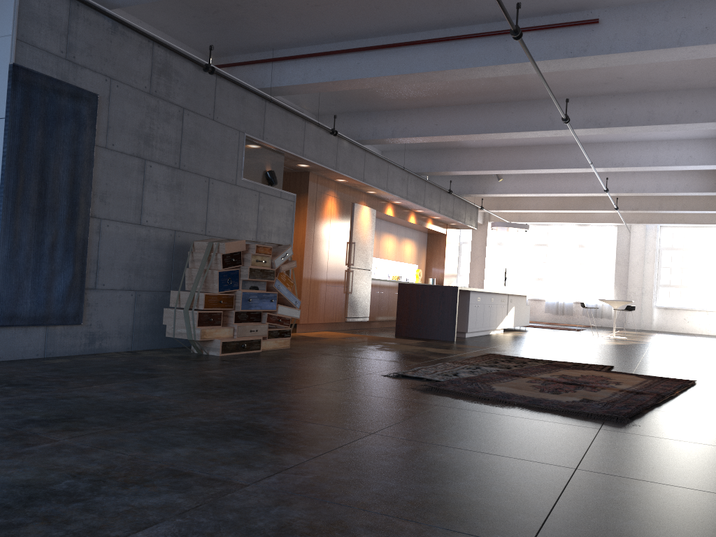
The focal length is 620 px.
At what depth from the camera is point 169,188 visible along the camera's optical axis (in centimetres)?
689

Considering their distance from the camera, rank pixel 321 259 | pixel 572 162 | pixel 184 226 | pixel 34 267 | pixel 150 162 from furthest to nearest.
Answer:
1. pixel 572 162
2. pixel 321 259
3. pixel 184 226
4. pixel 150 162
5. pixel 34 267

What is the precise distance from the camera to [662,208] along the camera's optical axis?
16918 millimetres

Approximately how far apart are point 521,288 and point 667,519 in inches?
868

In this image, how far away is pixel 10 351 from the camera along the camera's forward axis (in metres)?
5.32

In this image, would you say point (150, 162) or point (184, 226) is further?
point (184, 226)

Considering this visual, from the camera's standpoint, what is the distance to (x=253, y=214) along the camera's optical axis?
27.2 ft

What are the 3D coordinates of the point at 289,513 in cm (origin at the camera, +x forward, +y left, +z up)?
(218, 33, -81)

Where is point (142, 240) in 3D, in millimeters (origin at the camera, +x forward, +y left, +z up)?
(6581, 2566, 445)

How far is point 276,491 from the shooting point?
239 cm

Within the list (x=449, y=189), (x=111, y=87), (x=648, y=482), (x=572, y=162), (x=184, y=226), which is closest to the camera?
(x=648, y=482)

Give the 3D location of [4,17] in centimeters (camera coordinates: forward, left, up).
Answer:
(524, 322, 224)

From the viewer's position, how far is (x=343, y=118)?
36.9 feet

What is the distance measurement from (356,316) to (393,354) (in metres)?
4.19

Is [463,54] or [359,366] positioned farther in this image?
[463,54]

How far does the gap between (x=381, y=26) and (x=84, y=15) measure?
3.27m

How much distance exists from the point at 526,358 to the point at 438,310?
2.78 metres

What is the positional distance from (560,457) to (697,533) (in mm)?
993

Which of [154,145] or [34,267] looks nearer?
[34,267]

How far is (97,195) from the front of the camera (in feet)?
19.8

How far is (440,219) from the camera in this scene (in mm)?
15916

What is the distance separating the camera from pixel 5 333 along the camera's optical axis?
527 cm

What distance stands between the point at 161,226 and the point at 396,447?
4.64m
